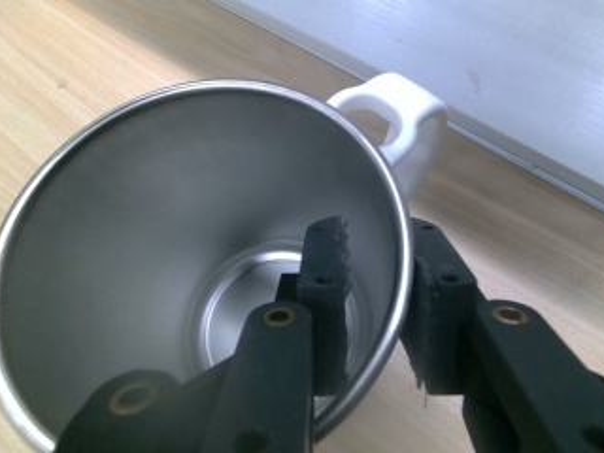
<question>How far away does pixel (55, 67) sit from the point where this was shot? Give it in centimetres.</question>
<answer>Approximately 26.3 centimetres</answer>
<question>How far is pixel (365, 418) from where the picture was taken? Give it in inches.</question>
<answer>Approximately 6.4 inches</answer>
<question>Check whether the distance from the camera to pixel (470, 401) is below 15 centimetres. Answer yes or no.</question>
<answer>Yes</answer>
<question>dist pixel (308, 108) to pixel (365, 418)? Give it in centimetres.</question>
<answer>Approximately 12.4 centimetres</answer>
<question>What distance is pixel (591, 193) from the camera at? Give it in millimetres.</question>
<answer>Approximately 176 millimetres</answer>
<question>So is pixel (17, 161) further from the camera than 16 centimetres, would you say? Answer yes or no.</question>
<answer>Yes</answer>
